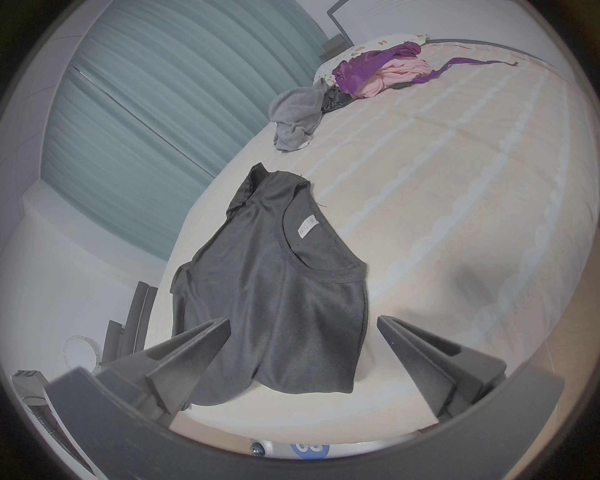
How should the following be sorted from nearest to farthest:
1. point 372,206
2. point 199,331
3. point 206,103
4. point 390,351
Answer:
point 199,331, point 390,351, point 372,206, point 206,103

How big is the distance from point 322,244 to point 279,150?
14.21 inches

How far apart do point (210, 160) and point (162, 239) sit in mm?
1349

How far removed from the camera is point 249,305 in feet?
0.65

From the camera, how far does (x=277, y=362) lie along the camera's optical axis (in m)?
0.13

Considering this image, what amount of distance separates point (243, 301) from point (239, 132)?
1571 millimetres

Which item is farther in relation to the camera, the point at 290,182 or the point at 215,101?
the point at 215,101

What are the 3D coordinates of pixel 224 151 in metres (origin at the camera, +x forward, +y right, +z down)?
(1.344, -0.719, -0.852)

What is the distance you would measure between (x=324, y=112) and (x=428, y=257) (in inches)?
19.73

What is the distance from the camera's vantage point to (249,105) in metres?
1.12

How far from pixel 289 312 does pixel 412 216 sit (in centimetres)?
15.6

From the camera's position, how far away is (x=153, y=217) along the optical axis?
5.111ft

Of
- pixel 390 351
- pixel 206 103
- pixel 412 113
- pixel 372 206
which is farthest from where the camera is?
pixel 206 103

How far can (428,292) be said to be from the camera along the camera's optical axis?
99 mm

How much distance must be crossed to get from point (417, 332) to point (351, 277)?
0.08 m

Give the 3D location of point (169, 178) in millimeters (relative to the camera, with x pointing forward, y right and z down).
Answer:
(1334, -1342, -641)

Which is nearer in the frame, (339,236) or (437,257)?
(437,257)

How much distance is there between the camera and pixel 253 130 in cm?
128.3

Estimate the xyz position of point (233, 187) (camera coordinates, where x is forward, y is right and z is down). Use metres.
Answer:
(0.587, -0.258, -0.207)

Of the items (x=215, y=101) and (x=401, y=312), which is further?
(x=215, y=101)

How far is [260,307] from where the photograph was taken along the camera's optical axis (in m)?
0.19

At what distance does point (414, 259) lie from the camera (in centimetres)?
11.7

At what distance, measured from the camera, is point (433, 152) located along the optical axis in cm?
14.3
